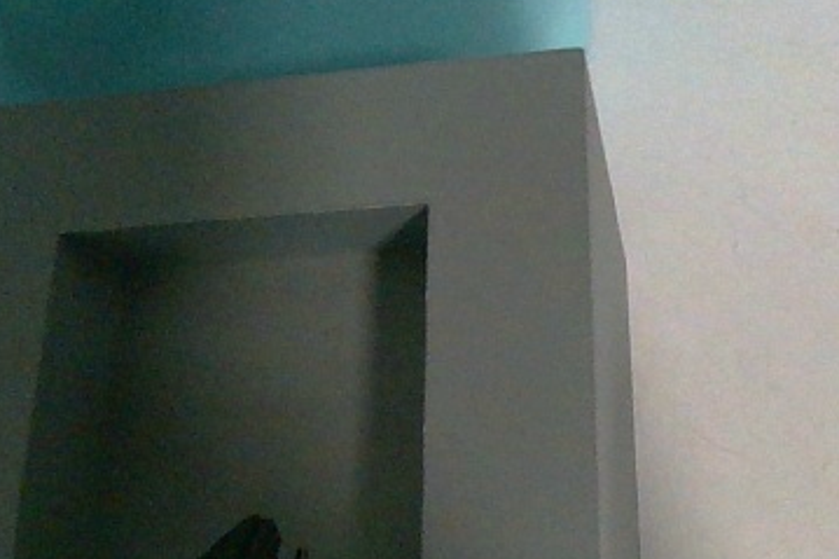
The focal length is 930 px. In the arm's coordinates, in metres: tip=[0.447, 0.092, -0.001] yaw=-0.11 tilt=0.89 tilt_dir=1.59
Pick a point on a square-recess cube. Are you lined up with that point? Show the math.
Square-recess cube: at (498, 330)
Spot straight below the gripper: (619, 527)
Error right in the picture ≈ -0.015 m
Error up in the picture ≈ 0.024 m
Picture right, in the arm's axes = (cos(yaw), sin(yaw)) = (cos(-0.11), sin(-0.11)) = (0.994, -0.110)
Picture up, in the arm's axes = (-sin(yaw), cos(yaw)) = (0.110, 0.994)
Move = error right * picture right + error up * picture up = -0.015 * (0.994, -0.110) + 0.024 * (0.110, 0.994) = (-0.012, 0.026) m
New position = tip + move = (0.447, 0.092) + (-0.012, 0.026) = (0.435, 0.118) m
Length of the move = sqrt((-0.012)^2 + 0.026^2) = 0.029 m
Lined up (within 0.02 m)? 0.029 >= 0.02, so no
